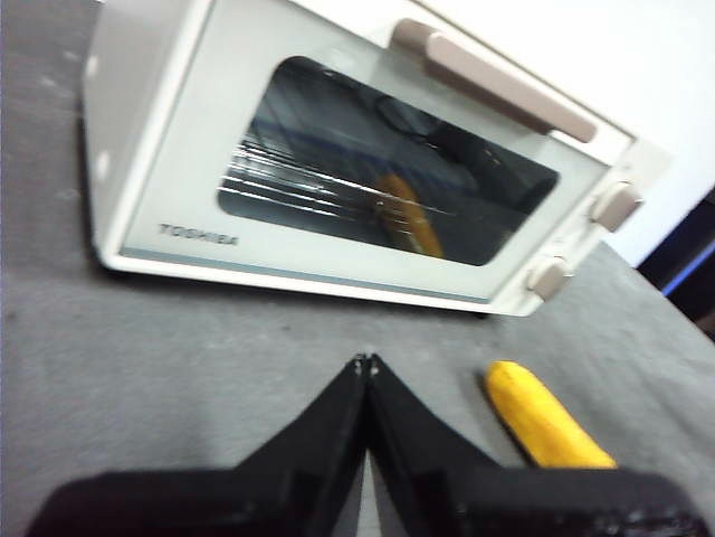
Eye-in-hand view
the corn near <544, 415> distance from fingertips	264 mm
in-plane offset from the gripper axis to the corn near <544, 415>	right 121 mm; down 144 mm
